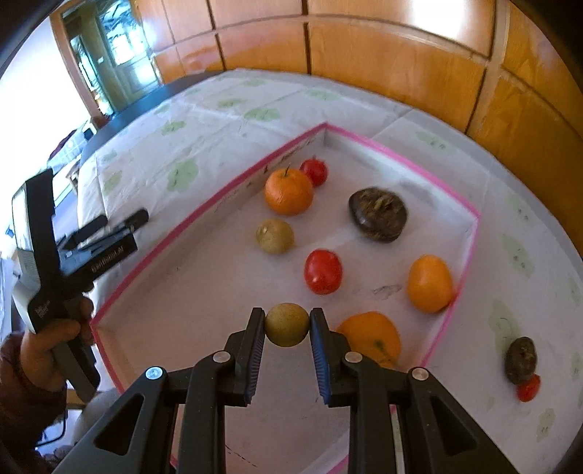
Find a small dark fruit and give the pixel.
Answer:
(521, 358)

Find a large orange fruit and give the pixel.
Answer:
(371, 337)

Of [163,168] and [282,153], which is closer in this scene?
[282,153]

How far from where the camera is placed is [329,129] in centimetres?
21.2

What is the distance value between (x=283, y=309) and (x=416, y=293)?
0.09 metres

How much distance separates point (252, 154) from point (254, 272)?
152mm

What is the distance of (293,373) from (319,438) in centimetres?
5.0

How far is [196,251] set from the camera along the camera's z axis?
0.585ft

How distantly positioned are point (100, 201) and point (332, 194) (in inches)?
13.47

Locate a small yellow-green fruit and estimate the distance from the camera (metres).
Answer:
[286,324], 0.105 metres

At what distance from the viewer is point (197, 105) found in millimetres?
368

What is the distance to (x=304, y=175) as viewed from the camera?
165 mm

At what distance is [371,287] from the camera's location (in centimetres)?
15.4

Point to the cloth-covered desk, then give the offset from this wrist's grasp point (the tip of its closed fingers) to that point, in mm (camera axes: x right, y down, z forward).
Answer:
[218,120], offset (-114, -254, 176)

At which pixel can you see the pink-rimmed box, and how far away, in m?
(437, 246), 0.164 m

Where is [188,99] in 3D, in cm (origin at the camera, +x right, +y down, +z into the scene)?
(-24.1, -37.7, 40.8)

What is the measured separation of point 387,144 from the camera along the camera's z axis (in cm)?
23.8

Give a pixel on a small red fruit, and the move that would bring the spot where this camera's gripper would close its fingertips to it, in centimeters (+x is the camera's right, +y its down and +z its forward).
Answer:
[314, 171], offset (2.2, -10.9, 5.7)

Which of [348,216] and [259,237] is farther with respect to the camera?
[348,216]

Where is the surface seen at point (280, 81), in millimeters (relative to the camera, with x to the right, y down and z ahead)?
(-16, -373, 377)

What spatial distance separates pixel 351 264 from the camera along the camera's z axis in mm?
164

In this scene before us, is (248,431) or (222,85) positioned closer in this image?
(248,431)

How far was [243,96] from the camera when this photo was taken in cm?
35.0
